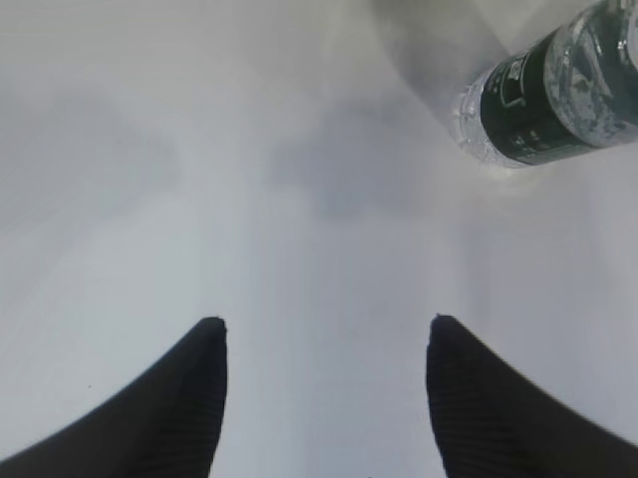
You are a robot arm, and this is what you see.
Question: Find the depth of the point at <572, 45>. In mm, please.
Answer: It's roughly 183 millimeters from the lens.

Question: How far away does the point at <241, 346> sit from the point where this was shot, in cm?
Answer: 24.9 centimeters.

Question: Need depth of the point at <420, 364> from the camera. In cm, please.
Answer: Maybe 26.7 centimeters.

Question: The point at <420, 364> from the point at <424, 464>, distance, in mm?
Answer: I get 54 millimeters.

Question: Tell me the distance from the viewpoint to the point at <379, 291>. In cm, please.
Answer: Looks like 26.3 centimeters.

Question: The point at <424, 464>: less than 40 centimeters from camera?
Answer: yep

